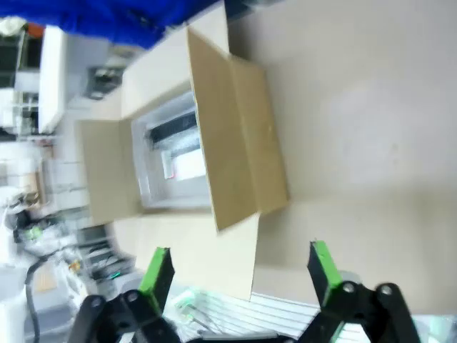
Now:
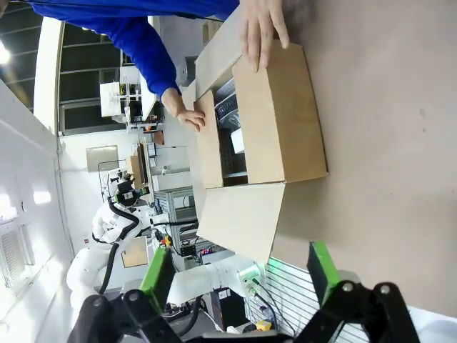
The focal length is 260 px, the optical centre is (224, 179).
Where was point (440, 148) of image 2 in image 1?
[412, 180]
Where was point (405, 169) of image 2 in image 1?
[375, 199]
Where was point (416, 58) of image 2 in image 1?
[396, 95]
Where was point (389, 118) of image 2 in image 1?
[360, 150]
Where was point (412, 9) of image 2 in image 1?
[399, 48]
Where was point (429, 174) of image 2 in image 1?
[400, 203]
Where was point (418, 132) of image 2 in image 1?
[391, 165]
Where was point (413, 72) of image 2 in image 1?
[392, 108]
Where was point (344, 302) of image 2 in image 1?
on the gripper
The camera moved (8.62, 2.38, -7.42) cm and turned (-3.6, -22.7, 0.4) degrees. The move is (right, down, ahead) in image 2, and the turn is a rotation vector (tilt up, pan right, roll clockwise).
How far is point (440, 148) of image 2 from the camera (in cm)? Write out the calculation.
Match in image 1: (412, 180)
Lens distortion: too large to triangulate
Estimated depth ≈ 24.9 cm
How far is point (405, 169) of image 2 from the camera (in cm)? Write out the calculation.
Match in image 1: (375, 199)
Lens distortion: too large to triangulate
Estimated depth ≈ 30.6 cm
